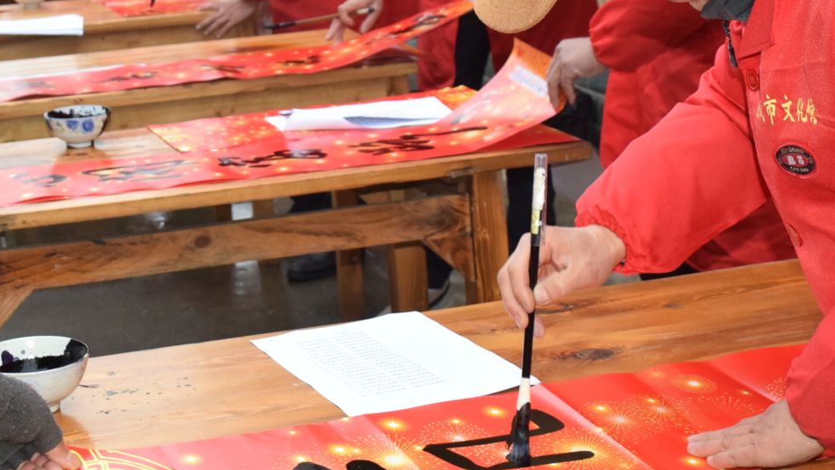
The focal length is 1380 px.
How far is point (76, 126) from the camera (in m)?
2.69
